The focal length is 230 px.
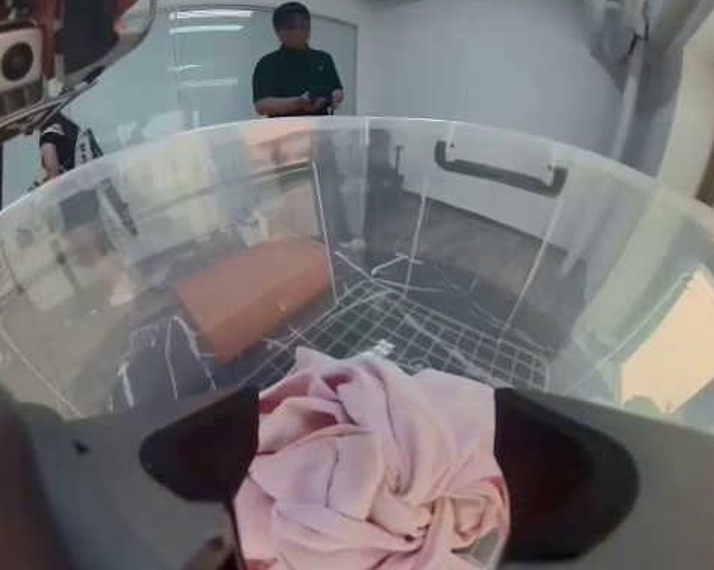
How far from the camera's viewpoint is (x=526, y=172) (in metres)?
0.22

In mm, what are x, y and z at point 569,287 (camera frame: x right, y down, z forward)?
(287, 5, 242)

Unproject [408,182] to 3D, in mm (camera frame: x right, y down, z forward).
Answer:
(77, -155, 321)

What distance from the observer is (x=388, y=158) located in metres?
0.32

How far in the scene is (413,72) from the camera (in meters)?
2.10

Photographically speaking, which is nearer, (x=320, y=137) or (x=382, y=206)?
(x=320, y=137)

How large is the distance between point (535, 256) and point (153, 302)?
0.48 metres

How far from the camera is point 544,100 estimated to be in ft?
4.51

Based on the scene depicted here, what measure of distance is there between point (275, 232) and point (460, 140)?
0.28m

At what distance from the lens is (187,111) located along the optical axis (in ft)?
5.28

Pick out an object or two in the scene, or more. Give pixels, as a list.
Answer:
- pink garment [378, 499]

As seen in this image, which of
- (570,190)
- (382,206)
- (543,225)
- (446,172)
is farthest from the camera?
(382,206)

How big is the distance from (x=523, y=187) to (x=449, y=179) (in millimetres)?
99

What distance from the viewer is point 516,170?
0.23 meters

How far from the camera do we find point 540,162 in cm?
20.6

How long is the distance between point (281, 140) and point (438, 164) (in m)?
0.21

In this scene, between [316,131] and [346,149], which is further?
[346,149]

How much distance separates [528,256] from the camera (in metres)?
0.27
